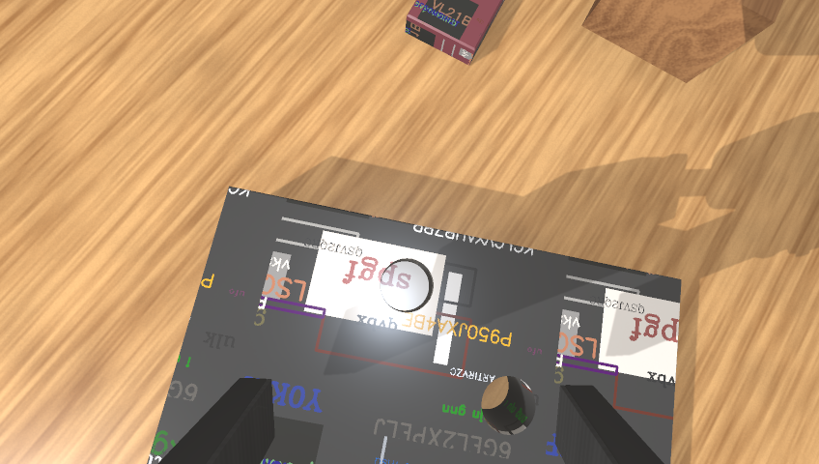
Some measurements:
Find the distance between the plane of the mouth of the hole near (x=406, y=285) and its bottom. 0.014 m
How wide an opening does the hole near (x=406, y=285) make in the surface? 0.020 m
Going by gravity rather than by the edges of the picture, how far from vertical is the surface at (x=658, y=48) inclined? 0 deg
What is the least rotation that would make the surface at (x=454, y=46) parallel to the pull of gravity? 1 deg
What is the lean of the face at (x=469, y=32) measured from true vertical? 90 deg
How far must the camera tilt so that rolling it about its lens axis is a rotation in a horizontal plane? 10 deg
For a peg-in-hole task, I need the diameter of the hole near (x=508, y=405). 0.020 m
